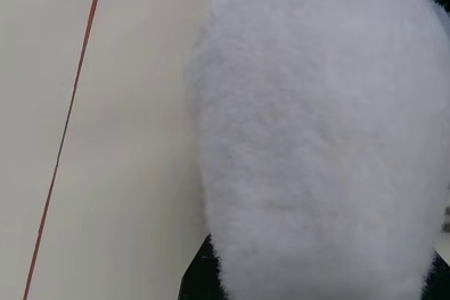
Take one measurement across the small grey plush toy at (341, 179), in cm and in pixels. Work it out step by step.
Physical size ≈ 3.6 cm
Endpoints: (199, 151), (446, 201)
Size in pixels = √((446 - 199)² + (201 - 151)²) = 252 px
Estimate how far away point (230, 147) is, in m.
0.062
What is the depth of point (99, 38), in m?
0.177
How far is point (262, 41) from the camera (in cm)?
6.3
